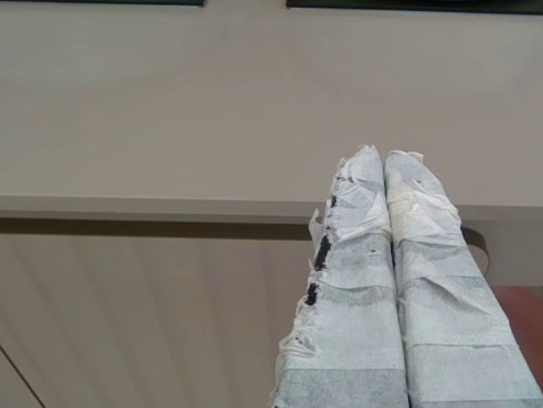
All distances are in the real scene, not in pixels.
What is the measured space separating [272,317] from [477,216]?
18.9 centimetres

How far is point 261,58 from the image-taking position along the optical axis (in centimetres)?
51.6

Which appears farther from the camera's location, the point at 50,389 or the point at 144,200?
the point at 50,389

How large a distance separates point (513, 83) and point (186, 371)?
39.5cm

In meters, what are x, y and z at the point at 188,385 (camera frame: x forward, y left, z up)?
(0.562, 0.078, -0.176)

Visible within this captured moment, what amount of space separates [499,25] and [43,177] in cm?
43.8

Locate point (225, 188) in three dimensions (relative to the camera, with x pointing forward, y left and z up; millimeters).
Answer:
(398, 30, 11)

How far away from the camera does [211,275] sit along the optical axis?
44.1 centimetres

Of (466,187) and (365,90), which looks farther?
(365,90)

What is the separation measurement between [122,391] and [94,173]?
26.8 cm

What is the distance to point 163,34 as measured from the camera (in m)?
0.554

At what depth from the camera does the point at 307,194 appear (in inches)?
15.27

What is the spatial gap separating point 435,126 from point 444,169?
2.04 inches

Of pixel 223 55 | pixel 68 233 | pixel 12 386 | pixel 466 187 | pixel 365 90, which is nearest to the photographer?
pixel 466 187

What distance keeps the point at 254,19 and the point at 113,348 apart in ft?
1.110

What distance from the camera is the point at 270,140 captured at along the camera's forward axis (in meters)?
0.431

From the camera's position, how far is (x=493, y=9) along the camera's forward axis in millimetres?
572

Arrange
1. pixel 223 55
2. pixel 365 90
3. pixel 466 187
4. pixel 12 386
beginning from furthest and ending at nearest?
1. pixel 12 386
2. pixel 223 55
3. pixel 365 90
4. pixel 466 187

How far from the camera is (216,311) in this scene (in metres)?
0.473

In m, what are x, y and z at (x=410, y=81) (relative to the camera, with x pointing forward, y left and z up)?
(0.481, -0.122, 0.107)

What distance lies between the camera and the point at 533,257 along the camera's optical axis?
1.339ft

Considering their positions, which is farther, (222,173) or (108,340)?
(108,340)

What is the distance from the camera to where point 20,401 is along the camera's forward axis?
2.020ft
